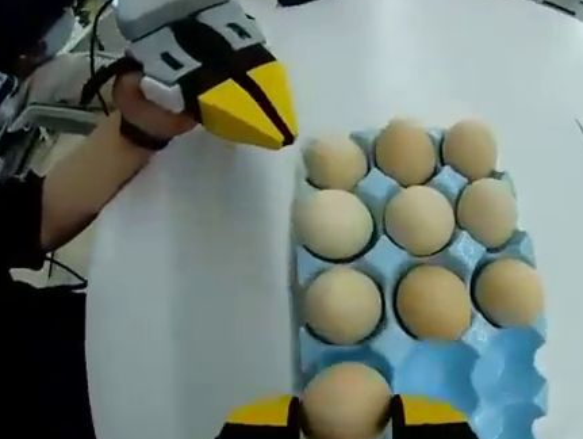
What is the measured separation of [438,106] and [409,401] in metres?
0.25

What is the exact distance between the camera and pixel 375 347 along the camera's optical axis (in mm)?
129

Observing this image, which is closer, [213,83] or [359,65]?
[213,83]

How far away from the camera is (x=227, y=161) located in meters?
0.26

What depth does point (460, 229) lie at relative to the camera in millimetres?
145

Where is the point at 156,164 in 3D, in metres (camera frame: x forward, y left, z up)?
(0.290, 0.152, 0.064)

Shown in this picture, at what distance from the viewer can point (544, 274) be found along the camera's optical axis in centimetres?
14.7

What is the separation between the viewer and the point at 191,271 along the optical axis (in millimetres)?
219

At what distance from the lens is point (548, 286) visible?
14.2 cm

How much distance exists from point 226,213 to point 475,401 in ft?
0.73

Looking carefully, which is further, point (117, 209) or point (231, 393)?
point (117, 209)

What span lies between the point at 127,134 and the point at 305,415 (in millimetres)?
267

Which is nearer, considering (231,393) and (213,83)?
(213,83)

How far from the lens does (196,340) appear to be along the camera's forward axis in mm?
194

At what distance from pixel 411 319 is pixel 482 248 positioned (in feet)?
0.20

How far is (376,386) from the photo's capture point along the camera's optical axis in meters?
0.09

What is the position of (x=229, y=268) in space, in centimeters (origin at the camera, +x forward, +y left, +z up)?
(21.1, 4.8, -3.6)

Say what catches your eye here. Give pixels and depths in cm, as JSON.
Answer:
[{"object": "white table", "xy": [180, 308], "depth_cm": 20.9}, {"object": "blue egg tray", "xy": [478, 375], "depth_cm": 11.3}]
